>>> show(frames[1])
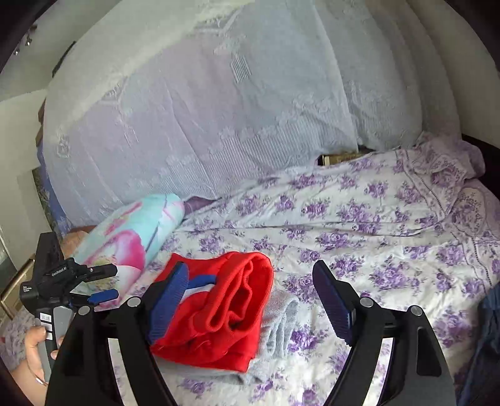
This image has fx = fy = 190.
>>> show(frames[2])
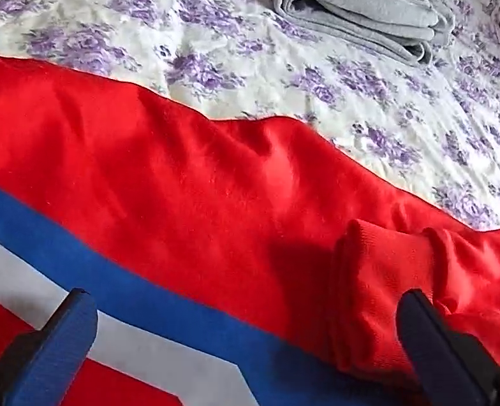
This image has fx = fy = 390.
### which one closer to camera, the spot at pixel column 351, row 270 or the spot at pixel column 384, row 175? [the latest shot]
The spot at pixel column 351, row 270

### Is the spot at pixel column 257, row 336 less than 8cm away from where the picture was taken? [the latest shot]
Nope

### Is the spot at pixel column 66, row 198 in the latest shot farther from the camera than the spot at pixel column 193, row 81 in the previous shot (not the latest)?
Nope

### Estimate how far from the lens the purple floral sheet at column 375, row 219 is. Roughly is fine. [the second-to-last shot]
Around 34cm

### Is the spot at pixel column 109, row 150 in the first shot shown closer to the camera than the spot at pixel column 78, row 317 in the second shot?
Nope

